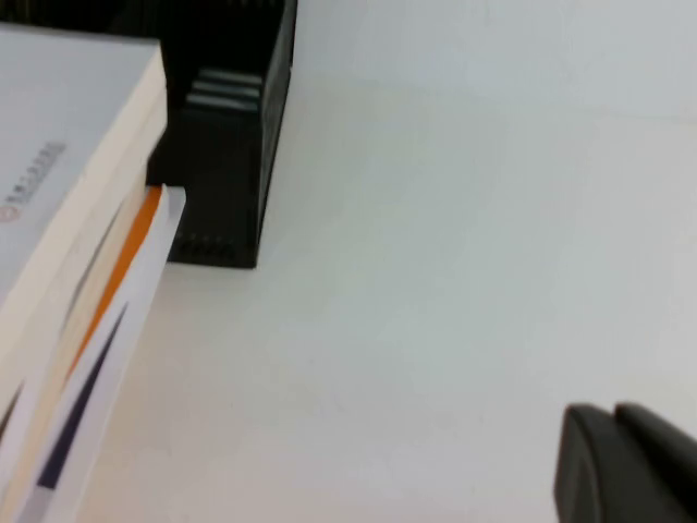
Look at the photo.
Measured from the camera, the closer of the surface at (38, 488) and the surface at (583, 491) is the surface at (583, 491).
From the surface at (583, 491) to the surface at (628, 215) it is 15.5in.
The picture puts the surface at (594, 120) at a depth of 22.2in.
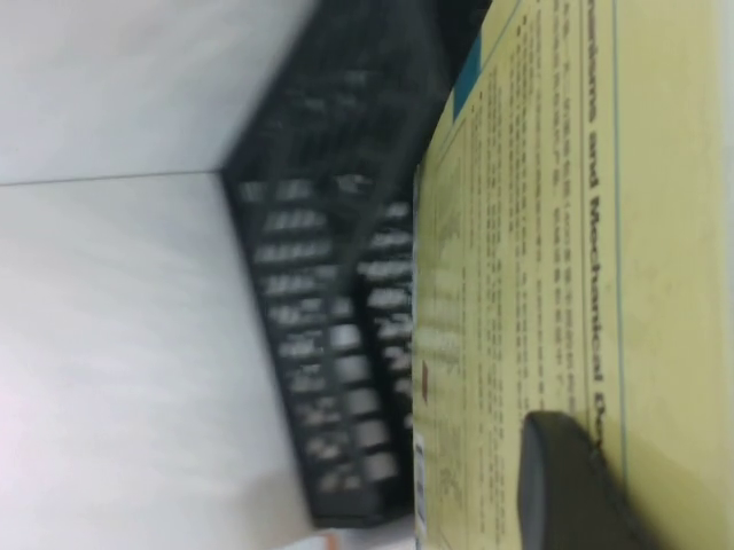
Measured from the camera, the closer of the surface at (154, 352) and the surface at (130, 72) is the surface at (130, 72).
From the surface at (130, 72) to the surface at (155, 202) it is 5.4in.
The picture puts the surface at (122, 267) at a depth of 19.2in.
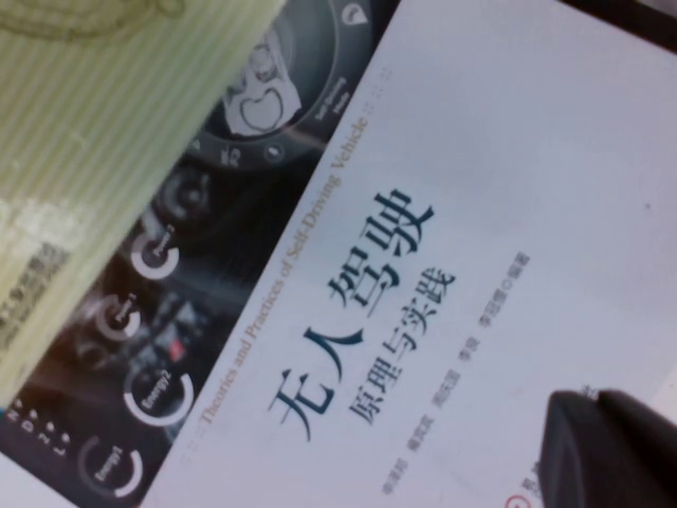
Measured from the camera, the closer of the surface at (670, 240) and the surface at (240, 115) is the surface at (670, 240).
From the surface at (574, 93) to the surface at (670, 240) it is 1.7in.
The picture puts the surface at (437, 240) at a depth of 6.6in.
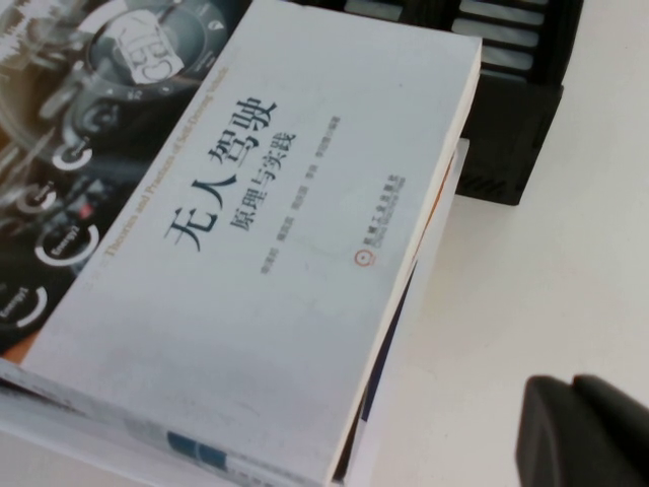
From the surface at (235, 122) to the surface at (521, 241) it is 7.4in.
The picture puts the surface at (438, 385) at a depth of 12.1in.
